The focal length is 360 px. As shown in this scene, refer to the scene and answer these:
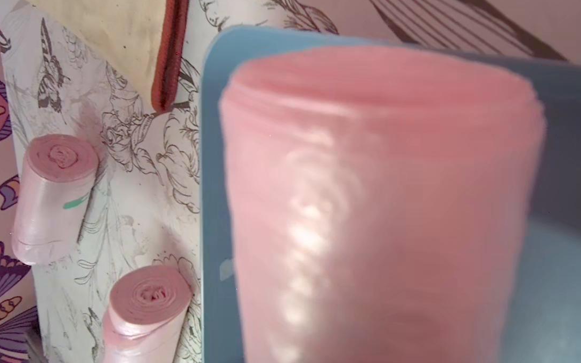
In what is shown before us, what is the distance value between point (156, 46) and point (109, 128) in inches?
4.78

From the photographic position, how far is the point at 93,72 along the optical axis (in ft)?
1.059

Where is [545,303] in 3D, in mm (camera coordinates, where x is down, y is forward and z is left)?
(39, 109, -86)

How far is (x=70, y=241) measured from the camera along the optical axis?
39.6 cm

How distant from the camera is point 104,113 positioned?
0.325m

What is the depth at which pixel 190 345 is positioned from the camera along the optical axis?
30.4 centimetres

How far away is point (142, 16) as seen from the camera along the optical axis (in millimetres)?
236

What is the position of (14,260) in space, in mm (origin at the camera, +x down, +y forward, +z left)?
(105, 630, 393)

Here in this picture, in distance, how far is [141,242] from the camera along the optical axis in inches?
12.87

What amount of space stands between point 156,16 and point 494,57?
191 millimetres

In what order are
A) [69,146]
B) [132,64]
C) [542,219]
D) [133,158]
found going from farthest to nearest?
1. [69,146]
2. [133,158]
3. [132,64]
4. [542,219]

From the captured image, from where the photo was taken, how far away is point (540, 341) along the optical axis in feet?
0.372

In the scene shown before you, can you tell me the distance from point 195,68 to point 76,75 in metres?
0.174

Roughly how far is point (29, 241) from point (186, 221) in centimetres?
18.8

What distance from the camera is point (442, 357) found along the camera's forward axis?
0.144ft

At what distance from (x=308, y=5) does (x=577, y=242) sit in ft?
0.446

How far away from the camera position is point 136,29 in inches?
9.63

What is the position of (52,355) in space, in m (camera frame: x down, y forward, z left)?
(0.221, 0.588, 0.315)

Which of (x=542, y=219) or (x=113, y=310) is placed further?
(x=113, y=310)

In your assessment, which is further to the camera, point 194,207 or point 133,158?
point 133,158

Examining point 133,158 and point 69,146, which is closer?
point 133,158

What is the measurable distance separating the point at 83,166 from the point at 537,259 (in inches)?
13.34

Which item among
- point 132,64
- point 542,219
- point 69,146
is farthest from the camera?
point 69,146
